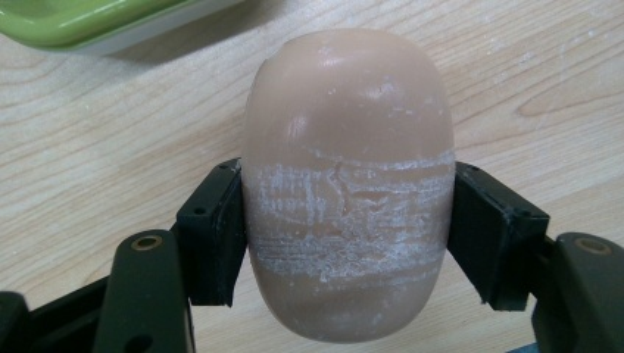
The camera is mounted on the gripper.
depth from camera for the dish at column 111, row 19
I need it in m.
Somewhere near 0.089m.

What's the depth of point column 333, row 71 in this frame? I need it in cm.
The camera is 6.5cm from point column 333, row 71.

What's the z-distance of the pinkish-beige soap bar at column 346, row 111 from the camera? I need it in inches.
About 2.6in.

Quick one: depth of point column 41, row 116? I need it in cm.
That's 13.0cm.

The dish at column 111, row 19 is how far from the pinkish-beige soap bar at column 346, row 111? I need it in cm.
~7.5cm

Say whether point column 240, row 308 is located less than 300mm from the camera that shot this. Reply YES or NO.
YES

